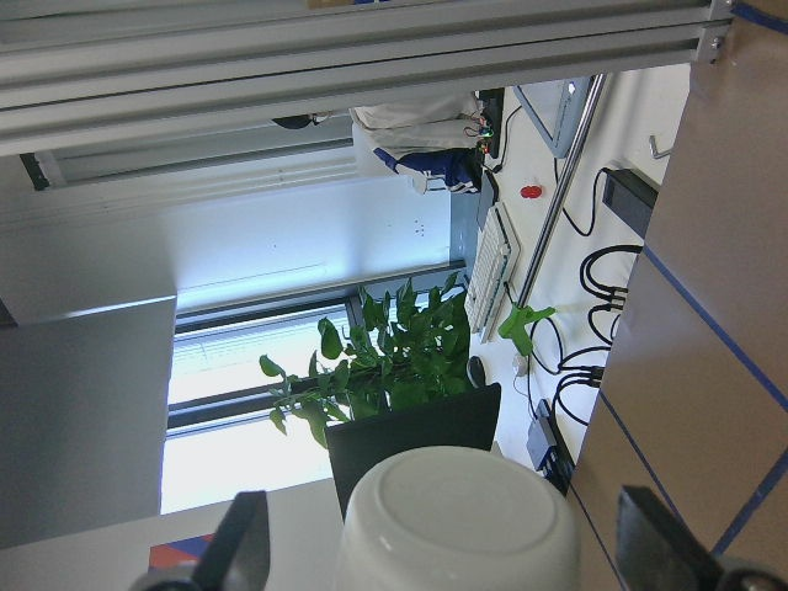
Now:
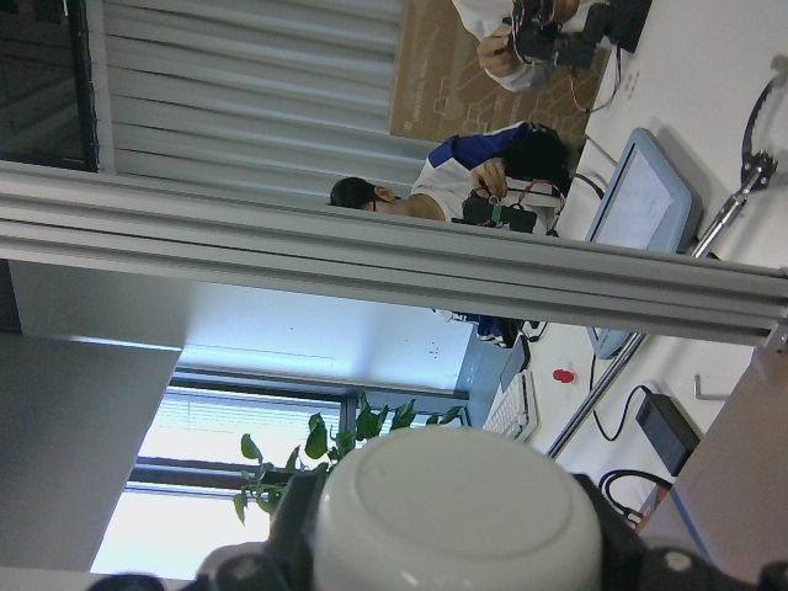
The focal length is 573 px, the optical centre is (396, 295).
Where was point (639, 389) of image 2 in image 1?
[601, 173]
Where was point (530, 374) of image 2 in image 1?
[502, 205]
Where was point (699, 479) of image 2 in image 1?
[664, 230]
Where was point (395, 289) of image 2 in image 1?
[295, 98]
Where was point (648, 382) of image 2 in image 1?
[608, 163]
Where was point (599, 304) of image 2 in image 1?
[511, 56]
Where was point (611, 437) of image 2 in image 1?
[586, 232]
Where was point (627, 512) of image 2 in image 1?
[612, 291]
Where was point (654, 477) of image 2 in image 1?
[627, 246]
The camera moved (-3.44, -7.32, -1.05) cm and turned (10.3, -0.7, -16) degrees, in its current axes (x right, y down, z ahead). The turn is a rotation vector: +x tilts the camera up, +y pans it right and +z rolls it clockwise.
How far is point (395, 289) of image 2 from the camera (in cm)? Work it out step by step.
In image 1: (295, 98)
Lens distortion: small
Corrected for the turn = (295, 98) rotated by (-10.3, 0.7, 16) degrees = (348, 189)
Parallax in y = 189 - 289 = -100 px
Pixels from centre = 189 - 295 = -106 px
Depth = (focal length * move down - pixels from centre * move ahead) / parallax = (573 * (-7.32) - (-106) * (-1.05)) / (-100) = (-4194.36 - 111.3) / (-100) = -4305.66 / (-100) = 43.1 cm
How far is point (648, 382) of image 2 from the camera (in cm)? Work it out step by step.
In image 1: (608, 163)
Lens distortion: small
Corrected for the turn = (608, 163) rotated by (-10.3, 0.7, 16) degrees = (626, 330)
Parallax in y = 330 - 382 = -52 px
Pixels from centre = 330 - 295 = 35 px
Depth = (focal length * move down - pixels from centre * move ahead) / parallax = (573 * (-7.32) - 35 * (-1.05)) / (-52) = (-4194.36 - (-36.75)) / (-52) = -4157.61 / (-52) = 80.0 cm
